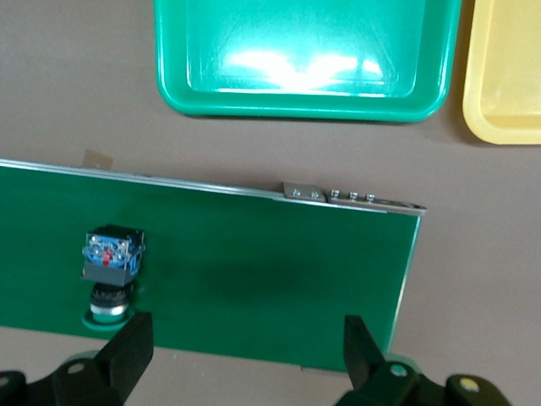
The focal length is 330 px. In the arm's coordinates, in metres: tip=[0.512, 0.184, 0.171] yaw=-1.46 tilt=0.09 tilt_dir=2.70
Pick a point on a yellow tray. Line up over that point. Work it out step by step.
Yellow tray: pixel (502, 89)
Spot straight below the gripper: (264, 251)
Offset right in the picture ≈ 0.215 m
Offset up in the picture ≈ 0.133 m
Picture right, in the arm's axes = (cos(yaw), sin(yaw)) = (cos(-1.46), sin(-1.46)) = (0.111, -0.994)
Picture up, in the arm's axes = (-sin(yaw), cos(yaw)) = (0.994, 0.111)
Move = offset right × picture right + offset up × picture up = 0.215 × (0.111, -0.994) + 0.133 × (0.994, 0.111) = (0.156, -0.199) m
Target = tip + move = (0.512, 0.184) + (0.156, -0.199) = (0.668, -0.015) m
Distance to move = √(0.156² + (-0.199)²) = 0.253 m
Already lined up (within 0.02 m)? 0.253 ≥ 0.02, so no
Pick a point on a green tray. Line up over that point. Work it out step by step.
Green tray: pixel (348, 59)
Spot straight below the gripper: (264, 251)
Offset right in the picture ≈ 0.075 m
Offset up in the picture ≈ 0.161 m
Picture right, in the arm's axes = (cos(yaw), sin(yaw)) = (cos(-1.46), sin(-1.46)) = (0.111, -0.994)
Picture up, in the arm's axes = (-sin(yaw), cos(yaw)) = (0.994, 0.111)
Move = offset right × picture right + offset up × picture up = 0.075 × (0.111, -0.994) + 0.161 × (0.994, 0.111) = (0.168, -0.057) m
Target = tip + move = (0.512, 0.184) + (0.168, -0.057) = (0.680, 0.127) m
Distance to move = √(0.168² + (-0.057)²) = 0.177 m
Already lined up (within 0.02 m)? 0.177 ≥ 0.02, so no
